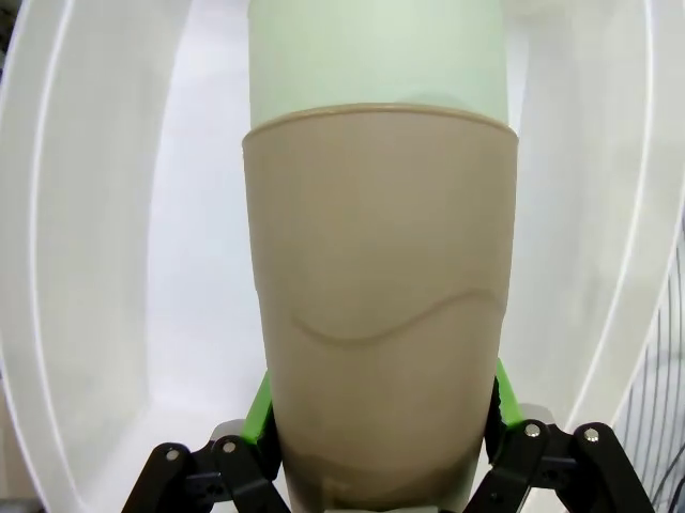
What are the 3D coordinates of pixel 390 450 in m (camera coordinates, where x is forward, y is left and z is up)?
(0.086, -0.011, -0.045)

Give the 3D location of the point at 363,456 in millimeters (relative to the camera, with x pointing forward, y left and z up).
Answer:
(87, -5, -47)

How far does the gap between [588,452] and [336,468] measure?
6.6 cm

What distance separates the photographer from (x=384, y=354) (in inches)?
3.14

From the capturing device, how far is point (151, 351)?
28.2cm

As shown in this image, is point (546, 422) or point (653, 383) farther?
point (653, 383)

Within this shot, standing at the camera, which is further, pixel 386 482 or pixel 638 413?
pixel 638 413

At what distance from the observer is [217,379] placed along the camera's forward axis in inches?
11.13

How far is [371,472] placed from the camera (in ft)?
0.290

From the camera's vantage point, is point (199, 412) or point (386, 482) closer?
point (386, 482)

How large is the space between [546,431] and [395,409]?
4.7 centimetres

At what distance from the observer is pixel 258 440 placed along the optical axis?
99 millimetres

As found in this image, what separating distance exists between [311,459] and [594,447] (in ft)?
0.248

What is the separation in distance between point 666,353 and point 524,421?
14.42 inches

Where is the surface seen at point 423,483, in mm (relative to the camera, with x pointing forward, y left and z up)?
(91, -21, -59)

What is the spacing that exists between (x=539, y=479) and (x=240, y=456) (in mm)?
82

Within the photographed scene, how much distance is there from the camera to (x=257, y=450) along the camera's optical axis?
9.8 cm

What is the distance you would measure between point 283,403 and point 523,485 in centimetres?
6.4

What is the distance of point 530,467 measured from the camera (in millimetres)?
78

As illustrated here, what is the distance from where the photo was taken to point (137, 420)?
27.4 cm

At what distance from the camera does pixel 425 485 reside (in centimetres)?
9.2
